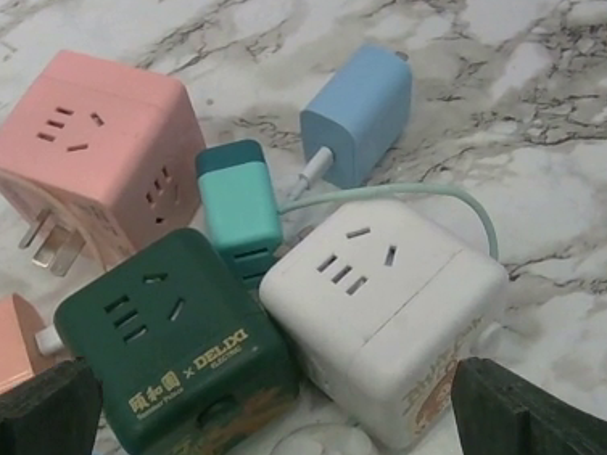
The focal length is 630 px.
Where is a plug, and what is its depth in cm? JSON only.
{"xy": [380, 298], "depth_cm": 18.4}
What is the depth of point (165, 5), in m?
0.34
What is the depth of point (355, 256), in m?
0.19
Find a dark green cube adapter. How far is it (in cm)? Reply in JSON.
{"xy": [194, 364], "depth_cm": 18.6}
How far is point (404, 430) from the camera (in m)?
0.20
